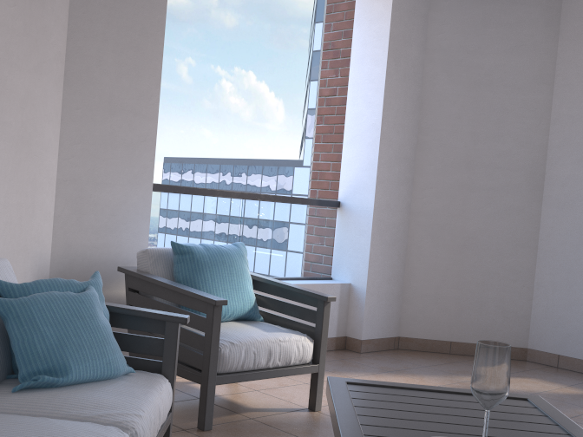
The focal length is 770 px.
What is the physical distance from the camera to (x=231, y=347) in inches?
138

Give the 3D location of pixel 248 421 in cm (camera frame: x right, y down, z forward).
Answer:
(-20, 96, 362)

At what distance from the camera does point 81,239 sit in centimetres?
396

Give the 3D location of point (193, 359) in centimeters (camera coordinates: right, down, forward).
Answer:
(-45, 64, 347)

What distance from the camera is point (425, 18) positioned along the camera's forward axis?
19.4ft

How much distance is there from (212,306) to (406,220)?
2.84 metres

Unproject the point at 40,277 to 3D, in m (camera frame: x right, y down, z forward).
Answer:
(-1.23, 0.29, 3.70)

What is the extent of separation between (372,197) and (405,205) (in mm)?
382

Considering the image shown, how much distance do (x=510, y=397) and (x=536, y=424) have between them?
0.30 meters

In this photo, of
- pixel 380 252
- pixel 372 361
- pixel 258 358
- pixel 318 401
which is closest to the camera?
pixel 258 358

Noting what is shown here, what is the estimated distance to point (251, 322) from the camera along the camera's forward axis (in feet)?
13.1

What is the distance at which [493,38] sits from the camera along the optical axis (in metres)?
5.94

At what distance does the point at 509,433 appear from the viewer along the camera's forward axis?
2109 mm

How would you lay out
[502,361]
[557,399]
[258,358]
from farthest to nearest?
[557,399] > [258,358] > [502,361]

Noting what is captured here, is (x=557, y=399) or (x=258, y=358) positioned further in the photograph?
(x=557, y=399)

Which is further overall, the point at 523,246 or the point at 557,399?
the point at 523,246

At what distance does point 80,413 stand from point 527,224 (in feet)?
14.9

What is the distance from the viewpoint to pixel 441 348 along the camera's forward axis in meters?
5.97

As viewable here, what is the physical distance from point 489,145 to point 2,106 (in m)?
3.94

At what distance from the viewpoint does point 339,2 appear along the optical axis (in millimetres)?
5977

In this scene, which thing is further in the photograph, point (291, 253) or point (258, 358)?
point (291, 253)

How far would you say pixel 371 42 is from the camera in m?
5.73

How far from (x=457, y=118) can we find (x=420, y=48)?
603 mm
